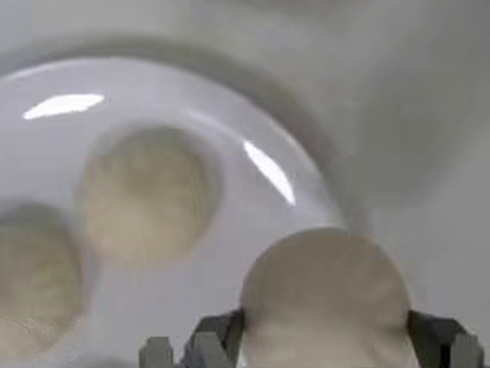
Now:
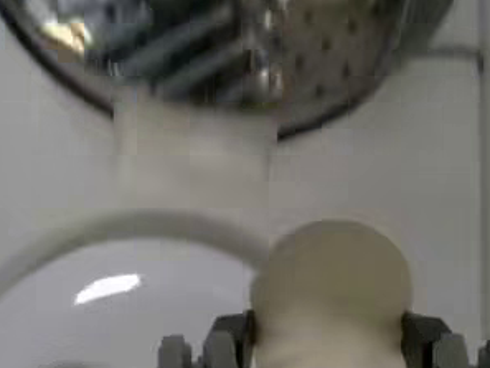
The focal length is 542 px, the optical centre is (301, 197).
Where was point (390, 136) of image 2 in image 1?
[477, 21]
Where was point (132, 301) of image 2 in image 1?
[132, 124]
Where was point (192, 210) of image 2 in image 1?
[225, 43]
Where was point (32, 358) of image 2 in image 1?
[3, 160]
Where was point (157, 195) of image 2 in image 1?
[188, 15]
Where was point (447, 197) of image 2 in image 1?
out of view
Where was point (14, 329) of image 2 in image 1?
out of view
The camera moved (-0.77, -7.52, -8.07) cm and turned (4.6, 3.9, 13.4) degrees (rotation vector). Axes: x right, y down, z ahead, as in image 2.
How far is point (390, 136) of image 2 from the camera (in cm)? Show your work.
Same point in image 1: (477, 21)
Lens distortion: small
Corrected for the turn = (477, 21) rotated by (-4.6, -3.9, -13.4) degrees = (395, 40)
Shift in y = 40 - 136 = -96 px
Pixels from centre = 40 - 197 = -157 px
Depth = (focal length × move down - pixels from centre × move ahead) / shift = (542 × (-7.52) - (-157) × (-8.07)) / (-96) = (-4075.84 - 1266.99) / (-96) = -5342.83 / (-96) = 55.7 cm
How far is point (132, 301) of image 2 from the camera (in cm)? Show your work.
Same point in image 1: (132, 124)
Lens distortion: small
Corrected for the turn = (132, 124) rotated by (-4.6, -3.9, -13.4) degrees = (84, 212)
Shift in y = 212 - 301 = -89 px
Pixels from centre = 212 - 197 = 15 px
Depth = (focal length × move down - pixels from centre × move ahead) / shift = (542 × (-7.52) - 15 × (-8.07)) / (-89) = (-4075.84 - (-121.05)) / (-89) = -3954.79 / (-89) = 44.4 cm
